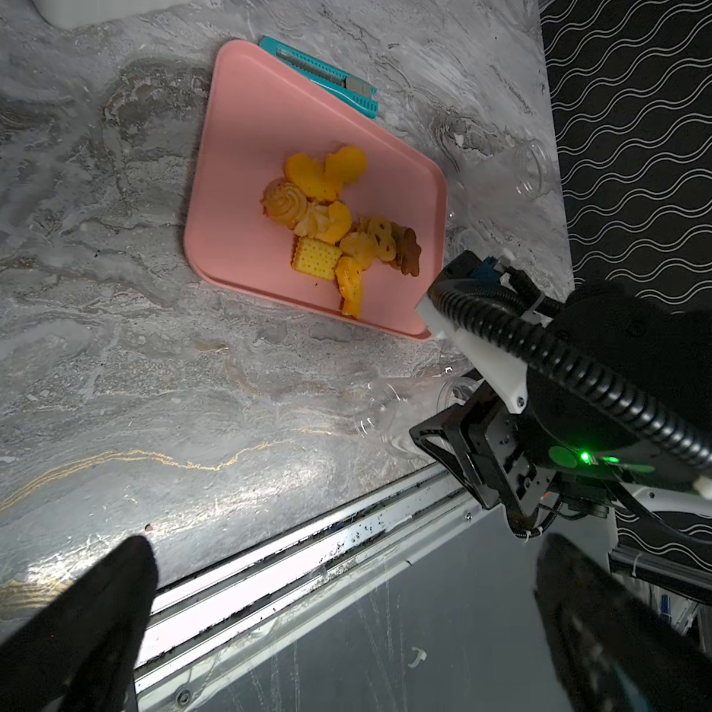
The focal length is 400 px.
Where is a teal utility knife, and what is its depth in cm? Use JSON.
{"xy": [324, 75], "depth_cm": 41.8}
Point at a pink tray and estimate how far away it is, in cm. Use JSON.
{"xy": [244, 155], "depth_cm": 36.5}
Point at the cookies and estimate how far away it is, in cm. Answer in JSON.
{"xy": [324, 227], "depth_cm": 38.2}
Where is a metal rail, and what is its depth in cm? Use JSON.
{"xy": [281, 555], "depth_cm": 36.2}
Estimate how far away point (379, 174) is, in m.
0.463
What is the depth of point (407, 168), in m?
0.491
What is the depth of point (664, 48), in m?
0.644
